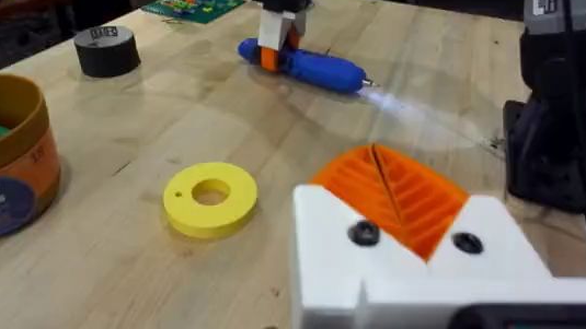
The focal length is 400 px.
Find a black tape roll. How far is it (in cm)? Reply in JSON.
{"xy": [106, 46], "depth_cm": 57.2}
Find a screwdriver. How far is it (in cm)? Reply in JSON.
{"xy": [325, 71], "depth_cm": 55.5}
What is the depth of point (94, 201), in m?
0.388
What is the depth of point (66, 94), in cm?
54.9
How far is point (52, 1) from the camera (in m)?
1.252
